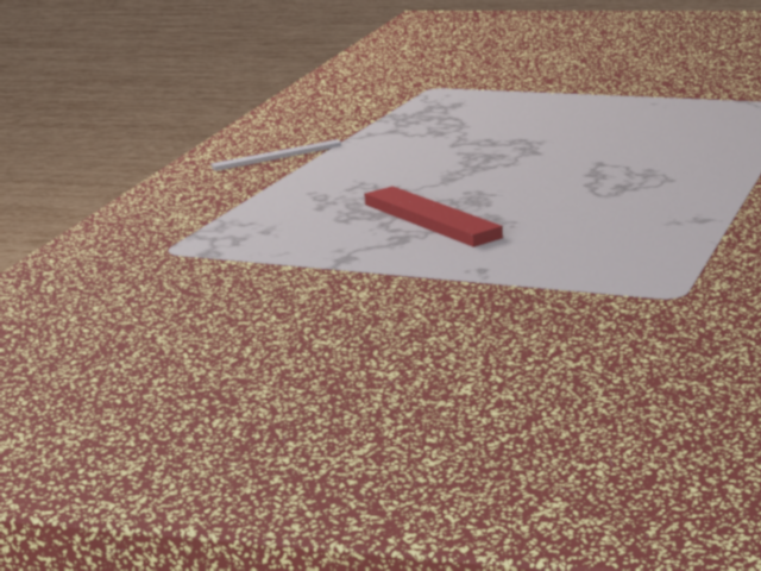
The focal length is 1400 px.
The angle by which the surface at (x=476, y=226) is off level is 1 deg.
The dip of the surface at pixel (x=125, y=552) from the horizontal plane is 90 deg.
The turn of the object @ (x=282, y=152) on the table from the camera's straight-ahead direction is 65 deg.
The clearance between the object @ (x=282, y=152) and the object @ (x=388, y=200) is 14 centimeters.
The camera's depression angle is 21 deg.
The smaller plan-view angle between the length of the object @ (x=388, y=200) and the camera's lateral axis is 56 deg.
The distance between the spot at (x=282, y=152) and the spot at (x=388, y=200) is 17 centimeters.
